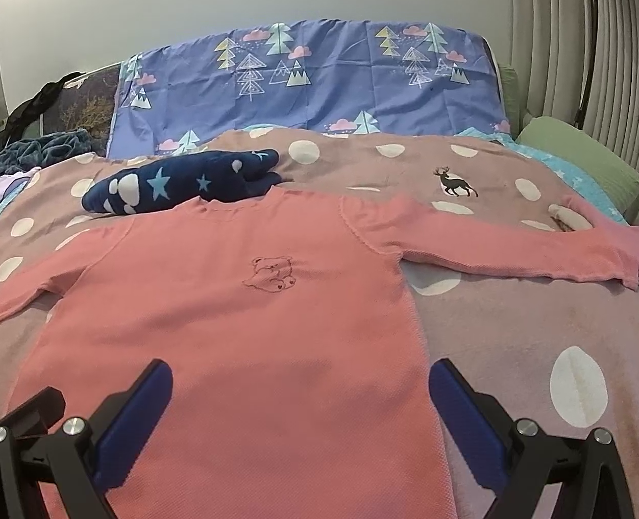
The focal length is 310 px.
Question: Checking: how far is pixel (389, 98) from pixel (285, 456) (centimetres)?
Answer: roughly 108.0cm

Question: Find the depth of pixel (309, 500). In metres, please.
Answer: Pixel (309, 500) sits about 0.142m away.

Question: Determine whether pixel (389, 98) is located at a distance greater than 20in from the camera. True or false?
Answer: True

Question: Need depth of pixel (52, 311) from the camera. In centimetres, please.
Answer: The camera is 26.5cm from pixel (52, 311).

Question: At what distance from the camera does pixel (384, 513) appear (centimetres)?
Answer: It's about 13.2cm away.

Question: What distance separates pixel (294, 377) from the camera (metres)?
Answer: Close to 0.210m.

